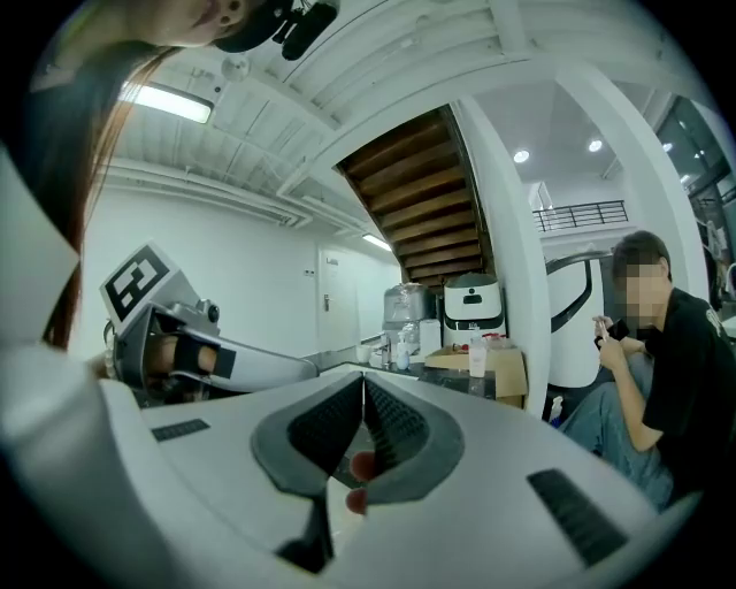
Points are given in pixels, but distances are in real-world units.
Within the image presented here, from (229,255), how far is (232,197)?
2.421ft

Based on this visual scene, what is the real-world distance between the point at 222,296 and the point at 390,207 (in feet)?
7.863

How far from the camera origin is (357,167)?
5.676 feet

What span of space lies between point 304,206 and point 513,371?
2.710m

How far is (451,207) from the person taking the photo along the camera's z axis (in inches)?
72.51

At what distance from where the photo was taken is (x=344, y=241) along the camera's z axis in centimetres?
366.6

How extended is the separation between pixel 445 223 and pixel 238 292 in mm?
2795

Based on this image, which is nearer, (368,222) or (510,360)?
(510,360)

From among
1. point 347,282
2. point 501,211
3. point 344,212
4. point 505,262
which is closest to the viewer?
point 501,211

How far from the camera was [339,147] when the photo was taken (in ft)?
4.600

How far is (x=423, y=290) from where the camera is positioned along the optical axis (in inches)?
76.07

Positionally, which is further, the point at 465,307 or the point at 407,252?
the point at 407,252

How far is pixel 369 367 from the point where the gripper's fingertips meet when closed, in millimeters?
810

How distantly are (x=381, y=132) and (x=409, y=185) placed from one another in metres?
0.712

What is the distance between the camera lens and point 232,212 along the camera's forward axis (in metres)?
1.906

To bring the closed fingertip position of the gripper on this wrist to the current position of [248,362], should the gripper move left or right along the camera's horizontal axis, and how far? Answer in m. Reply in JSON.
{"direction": "left", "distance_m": 0.071}

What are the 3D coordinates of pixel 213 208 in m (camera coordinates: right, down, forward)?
(-2.001, -1.023, 1.691)

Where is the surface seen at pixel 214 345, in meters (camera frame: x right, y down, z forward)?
(-0.099, 0.038, 0.087)

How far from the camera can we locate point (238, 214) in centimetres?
197.4

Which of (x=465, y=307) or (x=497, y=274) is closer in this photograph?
(x=465, y=307)

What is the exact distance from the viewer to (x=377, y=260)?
4.522 metres

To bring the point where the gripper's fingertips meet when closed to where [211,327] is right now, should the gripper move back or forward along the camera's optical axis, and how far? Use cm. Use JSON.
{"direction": "forward", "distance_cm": 2.4}

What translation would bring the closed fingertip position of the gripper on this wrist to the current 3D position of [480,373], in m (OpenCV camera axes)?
(0.439, 0.276, 0.447)

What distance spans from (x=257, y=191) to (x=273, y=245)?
0.850 metres

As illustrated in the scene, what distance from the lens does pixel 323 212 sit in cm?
243.0

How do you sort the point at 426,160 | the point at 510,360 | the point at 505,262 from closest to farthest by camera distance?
the point at 510,360 < the point at 505,262 < the point at 426,160

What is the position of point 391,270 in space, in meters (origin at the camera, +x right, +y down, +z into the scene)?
(0.652, -0.444, 4.584)
